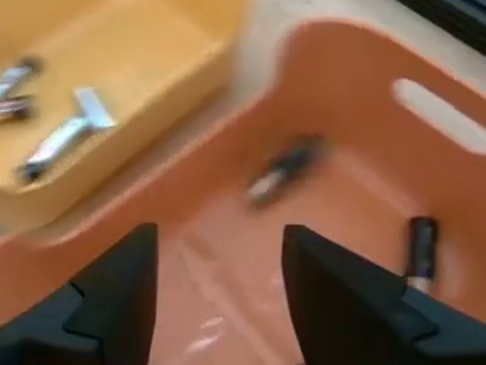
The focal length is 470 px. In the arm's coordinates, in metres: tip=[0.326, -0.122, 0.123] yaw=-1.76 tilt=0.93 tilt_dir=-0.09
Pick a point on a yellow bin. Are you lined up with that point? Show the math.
Yellow bin: pixel (62, 55)
Spot straight below the gripper: (240, 342)
Error right in the picture ≈ -0.105 m
Error up in the picture ≈ 0.181 m
Picture right, in the arm's axes = (cos(yaw), sin(yaw)) = (cos(-1.76), sin(-1.76)) = (-0.188, -0.982)
Picture up, in the arm's axes = (-sin(yaw), cos(yaw)) = (0.982, -0.188)
Move = error right * picture right + error up * picture up = -0.105 * (-0.188, -0.982) + 0.181 * (0.982, -0.188) = (0.197, 0.069) m
Goal = tip + move = (0.326, -0.122) + (0.197, 0.069) = (0.523, -0.053) m
Distance to move = sqrt(0.197^2 + 0.069^2) = 0.209 m
Lined up (within 0.02 m)? 0.209 >= 0.02, so no
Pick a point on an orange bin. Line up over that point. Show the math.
Orange bin: pixel (437, 186)
Spot straight below the gripper: (240, 342)
Error right in the picture ≈ 0.097 m
Error up in the picture ≈ 0.062 m
Picture right, in the arm's axes = (cos(yaw), sin(yaw)) = (cos(-1.76), sin(-1.76)) = (-0.188, -0.982)
Picture up, in the arm's axes = (-sin(yaw), cos(yaw)) = (0.982, -0.188)
Move = error right * picture right + error up * picture up = 0.097 * (-0.188, -0.982) + 0.062 * (0.982, -0.188) = (0.043, -0.107) m
Goal = tip + move = (0.326, -0.122) + (0.043, -0.107) = (0.369, -0.229) m
Distance to move = sqrt(0.043^2 + (-0.107)^2) = 0.115 m
Lined up already (within 0.02 m)? 0.115 >= 0.02, so no
